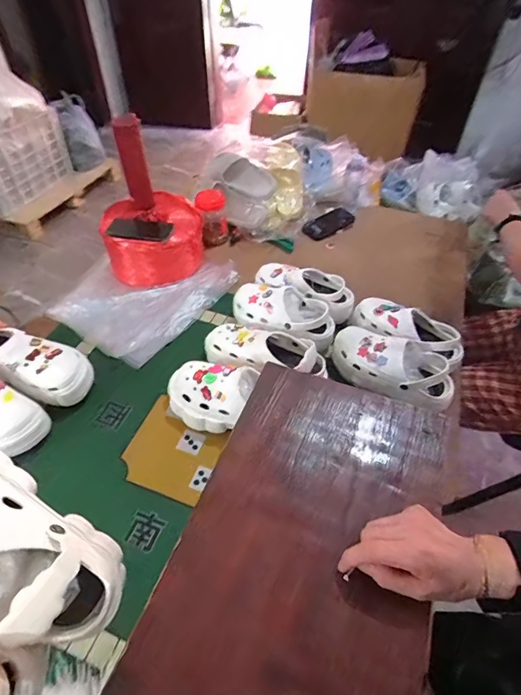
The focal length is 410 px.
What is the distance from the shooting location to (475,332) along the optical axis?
1231 mm

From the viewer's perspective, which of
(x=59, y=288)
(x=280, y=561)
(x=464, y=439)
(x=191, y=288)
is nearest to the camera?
(x=280, y=561)

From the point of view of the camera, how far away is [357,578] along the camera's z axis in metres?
0.39

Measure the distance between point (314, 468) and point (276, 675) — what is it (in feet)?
0.64

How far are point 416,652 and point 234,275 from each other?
2.849ft

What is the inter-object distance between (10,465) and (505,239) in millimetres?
1348

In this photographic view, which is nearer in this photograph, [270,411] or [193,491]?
[270,411]

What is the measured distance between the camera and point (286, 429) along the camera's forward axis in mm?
505

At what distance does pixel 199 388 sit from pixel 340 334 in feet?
1.12

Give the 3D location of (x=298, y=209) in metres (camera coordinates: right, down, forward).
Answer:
(0.117, -0.430, 1.267)

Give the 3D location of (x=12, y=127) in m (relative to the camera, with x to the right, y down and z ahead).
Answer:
(-1.290, -1.142, 2.110)

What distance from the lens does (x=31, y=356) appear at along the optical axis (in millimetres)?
779

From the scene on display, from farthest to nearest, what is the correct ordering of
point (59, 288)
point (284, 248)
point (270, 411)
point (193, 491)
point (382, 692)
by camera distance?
point (59, 288)
point (284, 248)
point (193, 491)
point (270, 411)
point (382, 692)

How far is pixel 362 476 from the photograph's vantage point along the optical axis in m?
0.47

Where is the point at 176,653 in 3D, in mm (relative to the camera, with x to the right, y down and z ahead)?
(-72, 263, 349)

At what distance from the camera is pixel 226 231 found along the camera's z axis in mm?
1185

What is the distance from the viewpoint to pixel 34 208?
2.32 meters

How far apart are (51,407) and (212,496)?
1.650 feet

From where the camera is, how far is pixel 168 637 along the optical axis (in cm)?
35.6

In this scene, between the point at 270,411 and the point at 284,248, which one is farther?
the point at 284,248

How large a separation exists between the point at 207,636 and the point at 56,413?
576 millimetres

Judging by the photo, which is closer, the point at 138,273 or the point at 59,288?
the point at 138,273

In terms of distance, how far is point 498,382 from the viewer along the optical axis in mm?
1085
